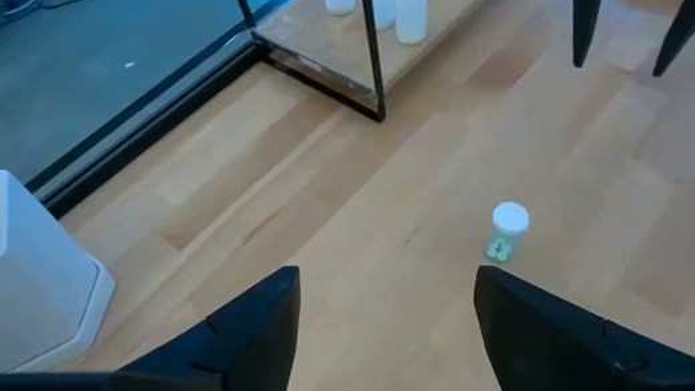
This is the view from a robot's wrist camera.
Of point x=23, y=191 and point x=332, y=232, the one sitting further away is point x=332, y=232.
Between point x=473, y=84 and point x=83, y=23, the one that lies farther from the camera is point x=83, y=23.
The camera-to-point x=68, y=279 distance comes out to 351 millimetres.
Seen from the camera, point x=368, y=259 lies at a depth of 395 millimetres.
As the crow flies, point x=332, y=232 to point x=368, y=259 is 46 millimetres.
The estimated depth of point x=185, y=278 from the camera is 409 millimetres.
